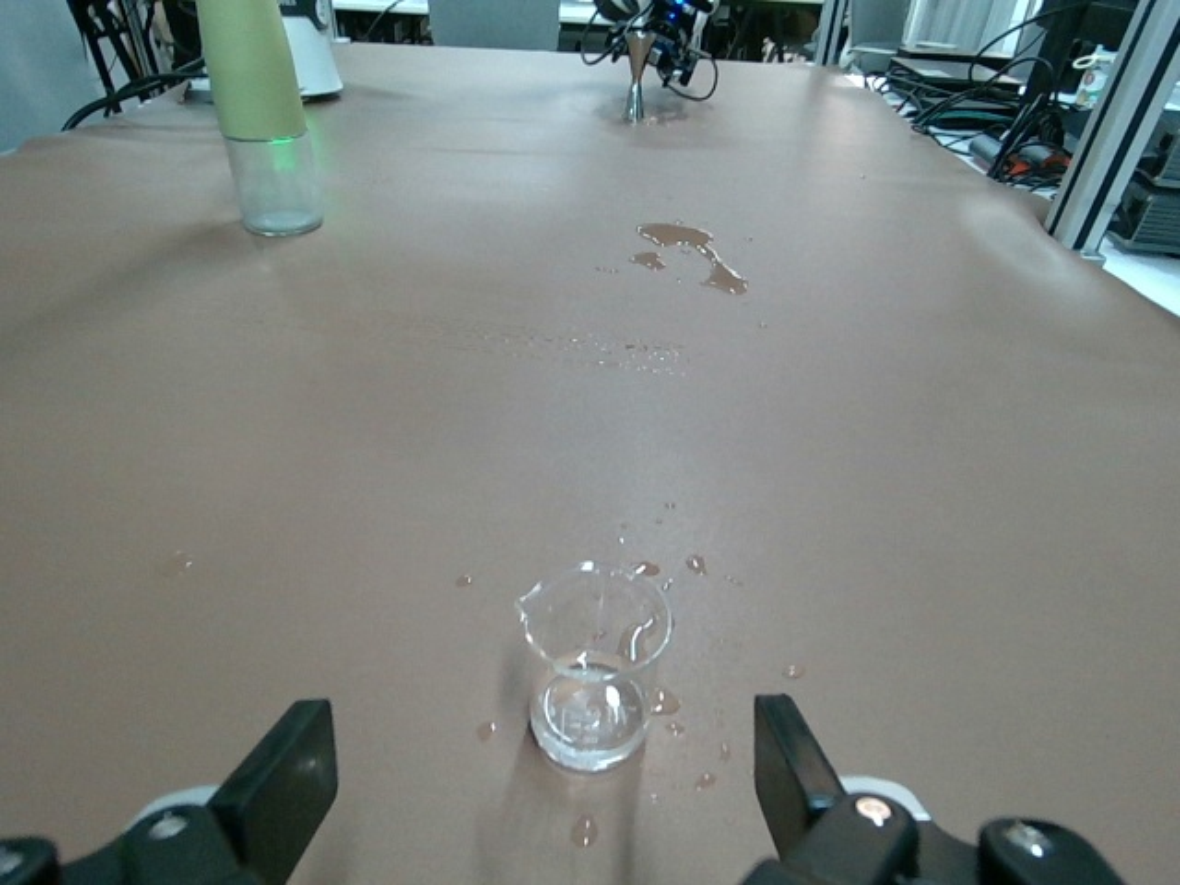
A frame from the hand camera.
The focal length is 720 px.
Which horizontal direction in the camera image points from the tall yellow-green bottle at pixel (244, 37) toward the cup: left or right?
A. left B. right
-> B
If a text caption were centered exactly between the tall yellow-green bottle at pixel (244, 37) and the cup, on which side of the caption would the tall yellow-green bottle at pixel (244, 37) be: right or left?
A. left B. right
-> A
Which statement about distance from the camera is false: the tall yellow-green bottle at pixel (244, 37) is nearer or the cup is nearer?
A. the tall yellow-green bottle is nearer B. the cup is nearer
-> A
